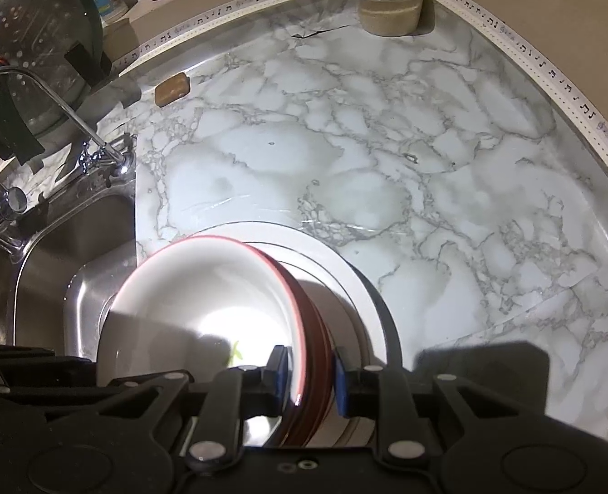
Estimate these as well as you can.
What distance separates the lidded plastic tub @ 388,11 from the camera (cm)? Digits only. 34.8
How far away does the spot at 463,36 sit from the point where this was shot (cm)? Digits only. 32.6
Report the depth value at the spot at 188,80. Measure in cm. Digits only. 42.0
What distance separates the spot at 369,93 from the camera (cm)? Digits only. 34.0
